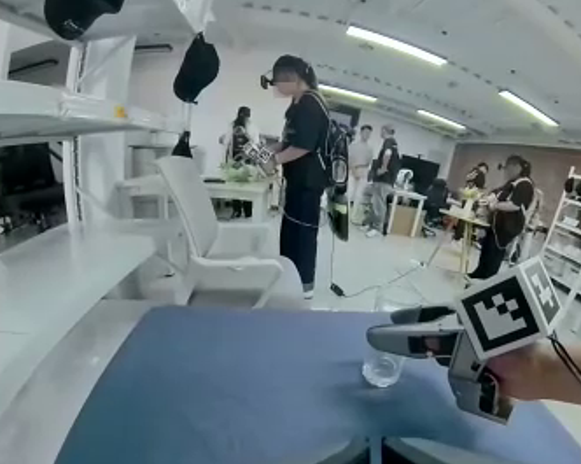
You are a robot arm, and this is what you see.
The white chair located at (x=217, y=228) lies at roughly 1.38 metres from the camera.
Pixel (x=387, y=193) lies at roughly 4.00 metres from the camera.
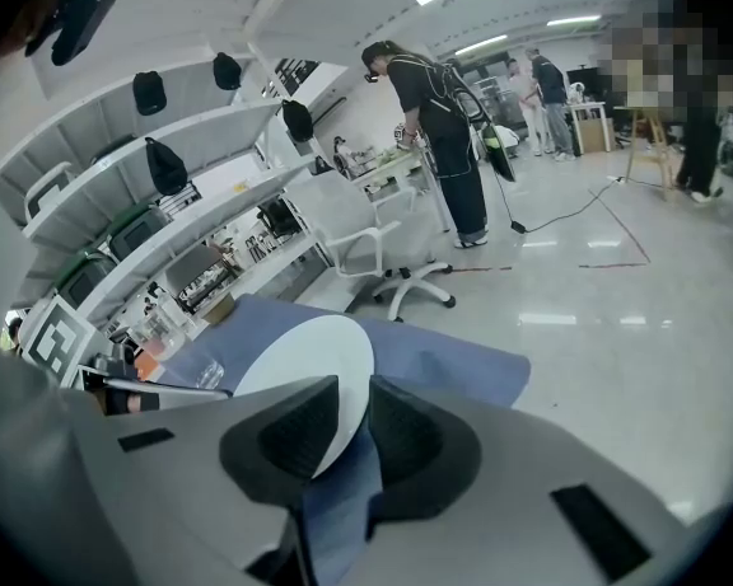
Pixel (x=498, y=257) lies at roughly 1.09 metres from the camera.
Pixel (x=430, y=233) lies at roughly 0.86 metres from the camera.
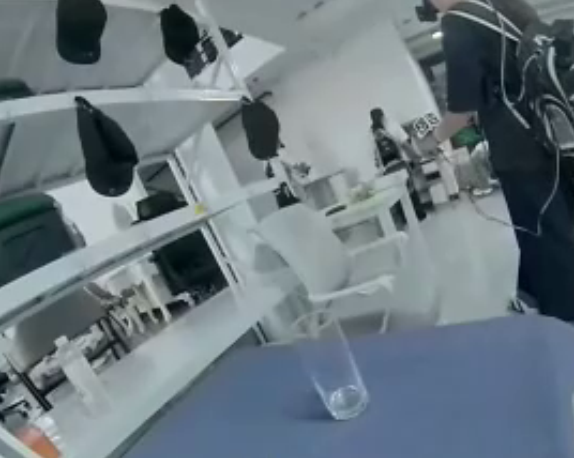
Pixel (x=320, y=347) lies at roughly 0.33 metres from the camera.
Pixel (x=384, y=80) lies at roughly 4.71 metres from the camera.
